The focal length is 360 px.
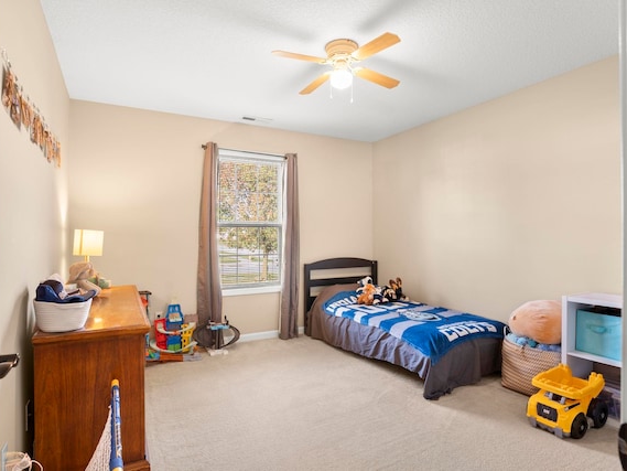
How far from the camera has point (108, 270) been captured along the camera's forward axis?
370cm

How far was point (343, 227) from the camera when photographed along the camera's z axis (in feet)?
16.8

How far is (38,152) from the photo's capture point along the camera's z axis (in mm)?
2040

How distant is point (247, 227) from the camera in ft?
15.0

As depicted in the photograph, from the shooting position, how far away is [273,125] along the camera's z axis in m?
4.50

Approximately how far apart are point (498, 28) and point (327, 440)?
287cm

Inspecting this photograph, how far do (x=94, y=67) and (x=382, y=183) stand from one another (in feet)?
11.9

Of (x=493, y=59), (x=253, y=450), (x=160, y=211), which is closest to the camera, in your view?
(x=253, y=450)

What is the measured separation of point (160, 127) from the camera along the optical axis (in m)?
3.98

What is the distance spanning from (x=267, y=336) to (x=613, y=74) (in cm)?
417

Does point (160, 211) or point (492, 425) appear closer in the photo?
point (492, 425)

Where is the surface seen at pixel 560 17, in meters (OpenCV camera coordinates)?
(1.51, -1.34, 2.26)

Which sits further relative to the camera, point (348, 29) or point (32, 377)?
point (348, 29)

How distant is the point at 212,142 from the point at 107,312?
261 cm

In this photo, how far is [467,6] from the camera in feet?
7.05

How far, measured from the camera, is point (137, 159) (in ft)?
12.6

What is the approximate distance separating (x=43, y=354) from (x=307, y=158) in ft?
12.5

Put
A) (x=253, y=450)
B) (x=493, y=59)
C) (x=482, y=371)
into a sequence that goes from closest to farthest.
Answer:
(x=253, y=450), (x=493, y=59), (x=482, y=371)

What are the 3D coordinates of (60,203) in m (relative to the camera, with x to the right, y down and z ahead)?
(-2.06, -0.26, 2.93)

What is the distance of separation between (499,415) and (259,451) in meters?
1.73

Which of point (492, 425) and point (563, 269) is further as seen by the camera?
point (563, 269)

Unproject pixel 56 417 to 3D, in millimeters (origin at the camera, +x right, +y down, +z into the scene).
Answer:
(-1124, 795, 1577)

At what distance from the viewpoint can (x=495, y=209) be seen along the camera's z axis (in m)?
3.65
